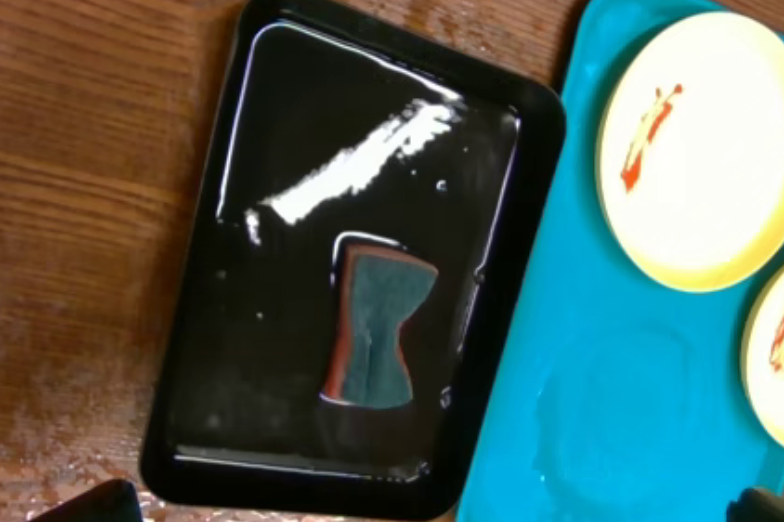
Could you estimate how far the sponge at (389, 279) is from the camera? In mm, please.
Roughly 370mm from the viewpoint.
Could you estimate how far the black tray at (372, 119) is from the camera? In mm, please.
Roughly 347mm from the viewpoint.
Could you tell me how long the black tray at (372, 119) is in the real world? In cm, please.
I make the black tray at (372, 119) about 28.3cm.
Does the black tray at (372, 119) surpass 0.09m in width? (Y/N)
Y
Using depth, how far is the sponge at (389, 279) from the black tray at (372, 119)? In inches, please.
That's roughly 3.7in.
